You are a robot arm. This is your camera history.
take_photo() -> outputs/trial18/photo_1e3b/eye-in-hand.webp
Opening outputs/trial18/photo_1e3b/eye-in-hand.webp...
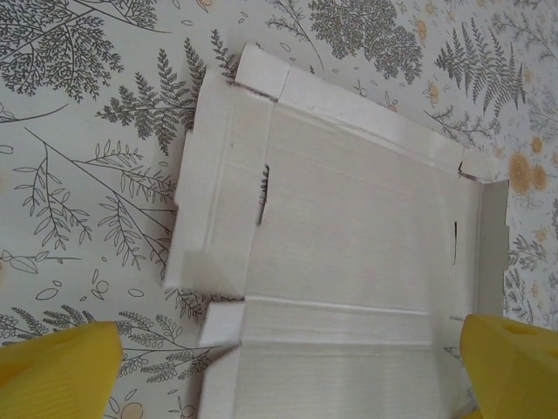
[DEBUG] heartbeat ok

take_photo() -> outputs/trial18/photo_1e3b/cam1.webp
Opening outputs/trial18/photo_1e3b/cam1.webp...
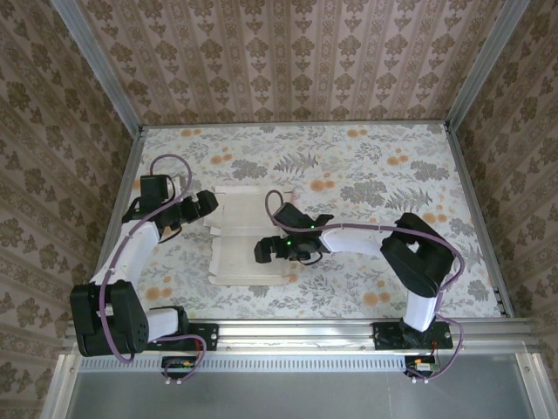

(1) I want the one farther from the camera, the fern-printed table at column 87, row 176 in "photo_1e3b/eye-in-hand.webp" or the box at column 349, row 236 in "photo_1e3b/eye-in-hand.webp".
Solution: Looking at the fern-printed table at column 87, row 176 in "photo_1e3b/eye-in-hand.webp" and the box at column 349, row 236 in "photo_1e3b/eye-in-hand.webp", the one further back is the box.
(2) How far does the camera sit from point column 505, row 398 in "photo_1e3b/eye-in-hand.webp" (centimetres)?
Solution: The range from the camera to point column 505, row 398 in "photo_1e3b/eye-in-hand.webp" is 7.6 cm.
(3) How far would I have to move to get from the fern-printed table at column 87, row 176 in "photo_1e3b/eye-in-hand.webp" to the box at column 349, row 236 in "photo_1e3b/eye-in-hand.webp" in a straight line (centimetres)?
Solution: The box at column 349, row 236 in "photo_1e3b/eye-in-hand.webp" lies at a distance from the fern-printed table at column 87, row 176 in "photo_1e3b/eye-in-hand.webp" of about 17.2 cm.
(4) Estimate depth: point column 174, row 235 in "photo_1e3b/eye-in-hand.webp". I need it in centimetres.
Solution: The z-distance from the camera to point column 174, row 235 in "photo_1e3b/eye-in-hand.webp" is 19.1 cm.
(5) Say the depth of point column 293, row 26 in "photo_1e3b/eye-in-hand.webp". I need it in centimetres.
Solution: The image puts point column 293, row 26 in "photo_1e3b/eye-in-hand.webp" at a depth of 24.1 cm.
